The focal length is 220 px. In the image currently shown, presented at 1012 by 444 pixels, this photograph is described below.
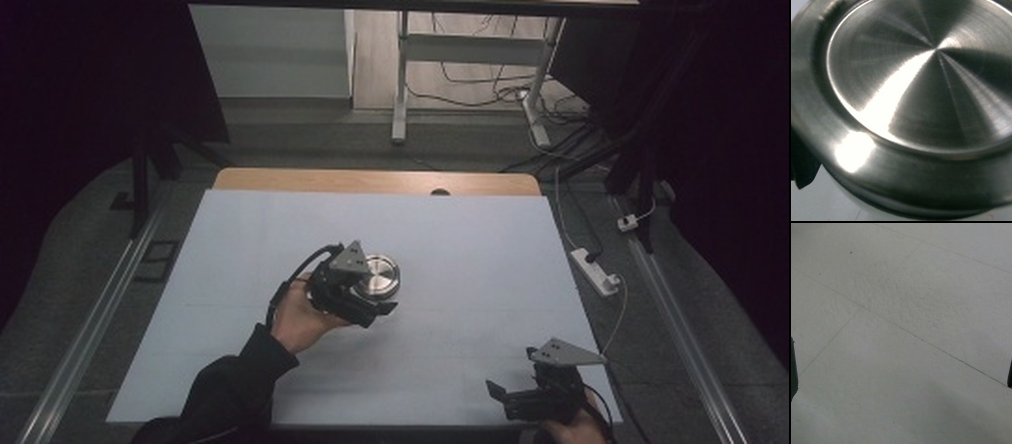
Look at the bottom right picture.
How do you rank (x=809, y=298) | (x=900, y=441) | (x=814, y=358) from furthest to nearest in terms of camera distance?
(x=809, y=298) → (x=814, y=358) → (x=900, y=441)

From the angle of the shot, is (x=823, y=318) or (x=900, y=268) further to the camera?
(x=900, y=268)

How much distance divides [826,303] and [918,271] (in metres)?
0.086

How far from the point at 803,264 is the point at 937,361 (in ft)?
0.509

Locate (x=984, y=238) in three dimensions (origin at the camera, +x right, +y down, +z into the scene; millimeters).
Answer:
(79, -91, 214)

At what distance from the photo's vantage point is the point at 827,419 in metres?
0.134

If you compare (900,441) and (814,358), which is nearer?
(900,441)

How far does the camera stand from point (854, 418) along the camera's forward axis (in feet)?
0.441

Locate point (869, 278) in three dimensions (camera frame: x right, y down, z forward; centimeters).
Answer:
(-2.9, -4.9, 19.0)

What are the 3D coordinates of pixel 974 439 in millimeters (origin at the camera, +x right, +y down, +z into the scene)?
(42, 61, 130)

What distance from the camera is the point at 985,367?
0.495ft

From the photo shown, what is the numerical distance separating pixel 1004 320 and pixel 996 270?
2.01 inches

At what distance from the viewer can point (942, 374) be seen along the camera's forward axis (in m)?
0.148

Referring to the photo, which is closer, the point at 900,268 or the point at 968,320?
the point at 968,320

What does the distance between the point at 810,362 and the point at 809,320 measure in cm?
3.7

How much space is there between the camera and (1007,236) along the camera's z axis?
0.214 m

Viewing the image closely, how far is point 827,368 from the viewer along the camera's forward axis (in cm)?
15.0

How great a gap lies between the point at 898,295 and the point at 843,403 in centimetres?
9.5

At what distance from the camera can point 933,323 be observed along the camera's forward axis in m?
0.167

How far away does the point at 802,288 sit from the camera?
186 mm

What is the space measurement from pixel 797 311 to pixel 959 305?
0.435 feet

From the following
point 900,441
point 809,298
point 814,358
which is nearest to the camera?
point 900,441

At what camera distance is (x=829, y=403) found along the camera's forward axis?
0.454ft
